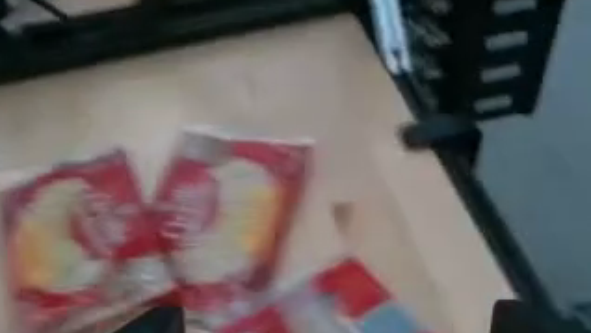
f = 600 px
* **point (121, 257) camera range:** 39.7cm.
* **the packets located at (236, 211) camera range:** 42.9cm.
* **point (186, 216) camera range:** 42.7cm.
* **point (162, 19) camera range:** 61.3cm.
* **point (275, 131) camera range:** 50.7cm.
* **point (73, 300) camera range:** 37.4cm.
* **est. distance the packets located at (236, 211) to point (121, 257):** 8.6cm.
* **range point (162, 19) to point (400, 220):** 33.5cm.
